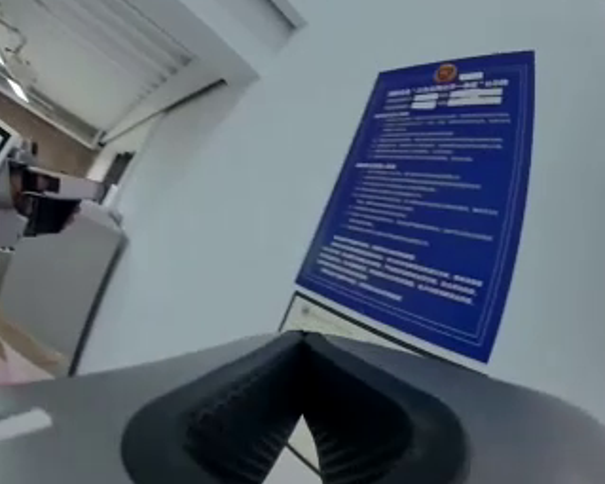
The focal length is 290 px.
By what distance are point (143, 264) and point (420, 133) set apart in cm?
103.1

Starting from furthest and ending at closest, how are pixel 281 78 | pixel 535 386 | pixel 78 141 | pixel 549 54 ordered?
pixel 78 141 > pixel 281 78 > pixel 549 54 > pixel 535 386

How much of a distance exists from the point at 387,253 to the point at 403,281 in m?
0.047

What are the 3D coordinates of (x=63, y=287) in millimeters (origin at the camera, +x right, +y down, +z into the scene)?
(-1115, 250, 1147)

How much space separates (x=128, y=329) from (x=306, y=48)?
112.9 cm

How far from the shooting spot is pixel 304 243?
50.0 cm

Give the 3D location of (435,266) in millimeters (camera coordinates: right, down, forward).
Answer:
(164, 34, 338)

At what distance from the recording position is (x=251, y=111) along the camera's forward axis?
880 mm

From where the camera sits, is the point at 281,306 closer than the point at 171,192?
Yes

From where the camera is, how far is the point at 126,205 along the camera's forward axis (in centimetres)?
157.3

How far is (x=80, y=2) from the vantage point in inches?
44.69

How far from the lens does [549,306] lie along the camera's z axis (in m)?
0.243

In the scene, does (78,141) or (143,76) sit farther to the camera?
(78,141)

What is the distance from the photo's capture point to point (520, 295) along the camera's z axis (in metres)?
0.265

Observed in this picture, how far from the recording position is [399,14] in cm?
55.2

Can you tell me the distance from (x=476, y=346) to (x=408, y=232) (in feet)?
0.548

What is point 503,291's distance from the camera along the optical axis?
0.911ft

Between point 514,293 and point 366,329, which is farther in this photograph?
point 366,329

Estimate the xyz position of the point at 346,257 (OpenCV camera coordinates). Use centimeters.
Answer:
(6.6, 2.4, 43.2)

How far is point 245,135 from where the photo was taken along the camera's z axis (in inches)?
32.90

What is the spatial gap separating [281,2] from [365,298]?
3.661 feet

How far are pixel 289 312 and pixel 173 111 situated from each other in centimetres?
181.6

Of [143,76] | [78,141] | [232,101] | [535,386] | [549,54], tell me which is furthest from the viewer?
[78,141]
